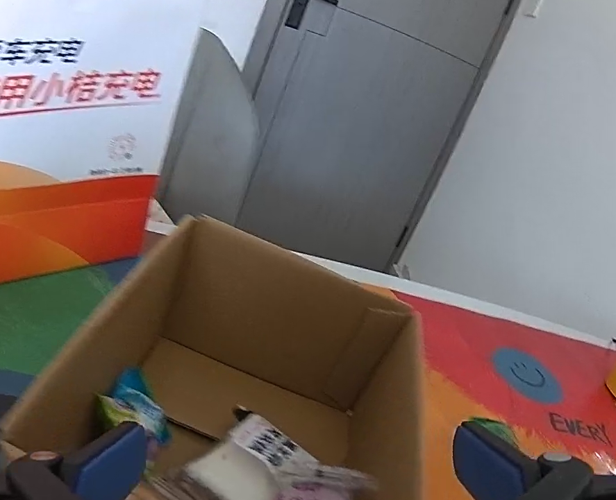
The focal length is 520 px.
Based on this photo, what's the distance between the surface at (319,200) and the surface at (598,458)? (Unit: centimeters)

approx. 169.4 centimeters

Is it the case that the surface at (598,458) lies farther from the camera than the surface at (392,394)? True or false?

true

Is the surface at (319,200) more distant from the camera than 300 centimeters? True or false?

false

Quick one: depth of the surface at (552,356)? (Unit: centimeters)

approx. 56.8 centimeters

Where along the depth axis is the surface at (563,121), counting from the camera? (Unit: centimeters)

approx. 137.4 centimeters

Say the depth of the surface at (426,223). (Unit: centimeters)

approx. 207.3 centimeters

